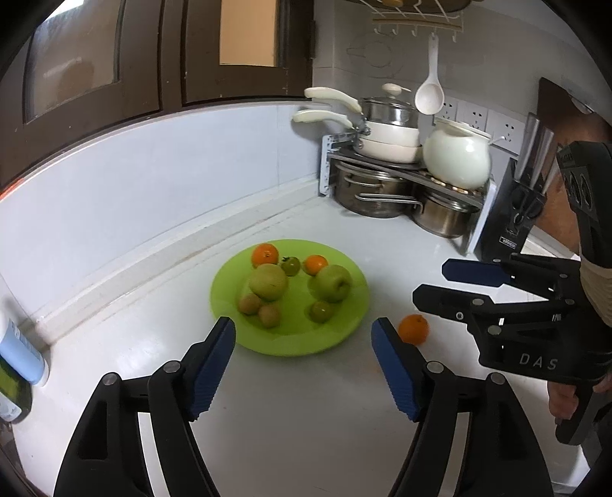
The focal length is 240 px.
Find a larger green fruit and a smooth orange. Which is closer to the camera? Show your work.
Larger green fruit: pixel (268, 282), depth ≈ 29.8 cm
Smooth orange: pixel (264, 254), depth ≈ 34.9 cm
Compare the depths: 29.8 < 34.9
Answer: larger green fruit
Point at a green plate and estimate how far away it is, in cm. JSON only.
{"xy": [298, 335], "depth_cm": 26.9}
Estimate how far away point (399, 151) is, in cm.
44.3
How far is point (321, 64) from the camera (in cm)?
46.1
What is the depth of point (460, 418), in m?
0.18
